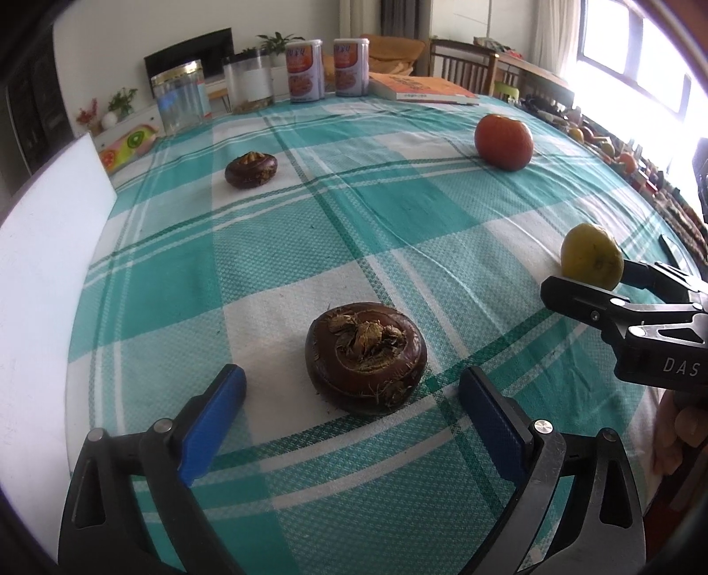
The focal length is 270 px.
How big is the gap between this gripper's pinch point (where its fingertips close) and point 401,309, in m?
0.036

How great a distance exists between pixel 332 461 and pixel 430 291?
0.095m

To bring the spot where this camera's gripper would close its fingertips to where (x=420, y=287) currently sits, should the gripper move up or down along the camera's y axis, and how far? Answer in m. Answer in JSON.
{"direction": "up", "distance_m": 0.038}

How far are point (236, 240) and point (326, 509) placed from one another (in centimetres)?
15.6

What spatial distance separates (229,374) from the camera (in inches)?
3.88

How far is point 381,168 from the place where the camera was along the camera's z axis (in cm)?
21.8

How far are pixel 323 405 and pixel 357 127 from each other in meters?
0.308

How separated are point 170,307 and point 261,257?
63mm

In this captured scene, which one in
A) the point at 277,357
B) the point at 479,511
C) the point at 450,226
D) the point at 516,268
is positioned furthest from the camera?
the point at 450,226

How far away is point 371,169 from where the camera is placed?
0.216 meters

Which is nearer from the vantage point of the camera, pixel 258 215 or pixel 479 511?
pixel 479 511

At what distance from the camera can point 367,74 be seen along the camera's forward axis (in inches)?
14.84

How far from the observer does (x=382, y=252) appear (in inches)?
6.13

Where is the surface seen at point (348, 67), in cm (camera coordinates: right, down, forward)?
(-0.3, -39.1, 35.5)

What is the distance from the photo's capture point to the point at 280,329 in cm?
12.5

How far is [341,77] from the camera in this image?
37.3 centimetres

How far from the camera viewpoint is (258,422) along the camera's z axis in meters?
0.099

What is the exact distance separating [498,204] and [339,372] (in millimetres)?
190

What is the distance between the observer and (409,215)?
17.8 centimetres

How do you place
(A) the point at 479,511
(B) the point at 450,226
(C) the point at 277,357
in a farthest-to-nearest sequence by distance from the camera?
1. (B) the point at 450,226
2. (C) the point at 277,357
3. (A) the point at 479,511

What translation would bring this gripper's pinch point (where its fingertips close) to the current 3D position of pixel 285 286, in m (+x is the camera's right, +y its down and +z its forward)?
(-0.034, -0.038, 0.011)

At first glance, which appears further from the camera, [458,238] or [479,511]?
[458,238]

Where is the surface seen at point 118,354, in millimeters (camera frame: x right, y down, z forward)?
(-134, 35, 113)

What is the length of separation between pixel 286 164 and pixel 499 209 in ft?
0.620

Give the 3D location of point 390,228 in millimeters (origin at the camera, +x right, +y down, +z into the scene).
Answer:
(25, -41, 170)

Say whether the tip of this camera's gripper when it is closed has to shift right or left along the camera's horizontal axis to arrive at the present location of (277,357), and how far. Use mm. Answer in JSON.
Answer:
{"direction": "left", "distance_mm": 32}

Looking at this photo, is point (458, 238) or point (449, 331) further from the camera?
point (458, 238)
